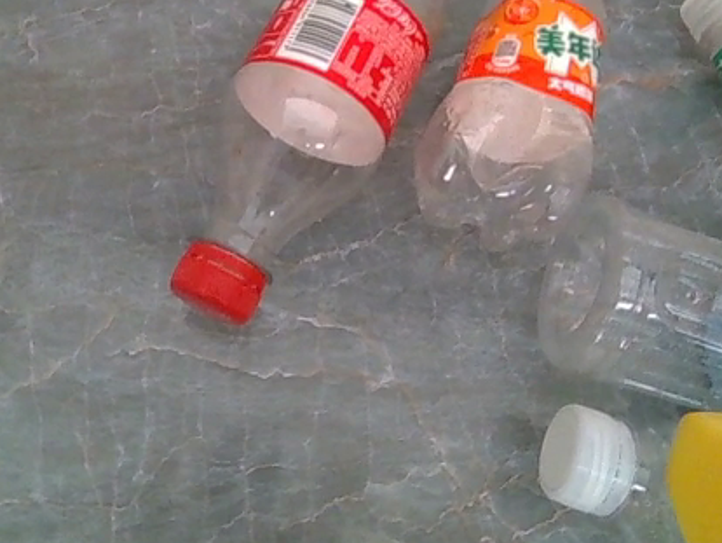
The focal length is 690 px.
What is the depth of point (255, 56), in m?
0.25
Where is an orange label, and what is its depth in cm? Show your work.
Pixel: (539, 41)
Opposite edges: (476, 29), (597, 63)
Size in pixels = √((597 - 476)² + (63 - 29)²) = 126 px
Real size ≈ 4.7 cm
Depth = focal length × real size / size in pixels = 690 × 4.7 / 126 = 25.7 cm
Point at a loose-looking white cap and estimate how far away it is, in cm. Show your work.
Pixel: (590, 454)
Opposite edges: (573, 506), (604, 414)
Size in pixels = √((604 - 573)² + (506 - 414)²) = 97 px
Real size ≈ 3.1 cm
Depth = focal length × real size / size in pixels = 690 × 3.1 / 97 = 22.1 cm
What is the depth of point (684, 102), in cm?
31.9
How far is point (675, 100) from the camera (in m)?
0.32
